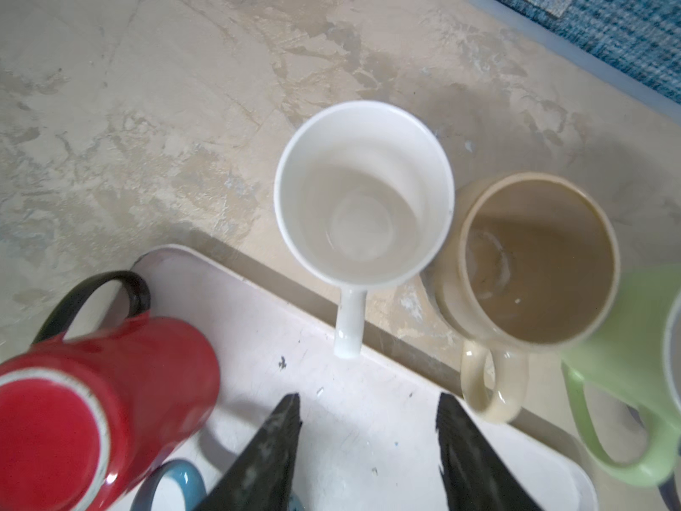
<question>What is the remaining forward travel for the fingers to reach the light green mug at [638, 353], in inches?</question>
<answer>1.7</answer>
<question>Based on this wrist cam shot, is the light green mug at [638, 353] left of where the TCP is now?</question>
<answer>No</answer>
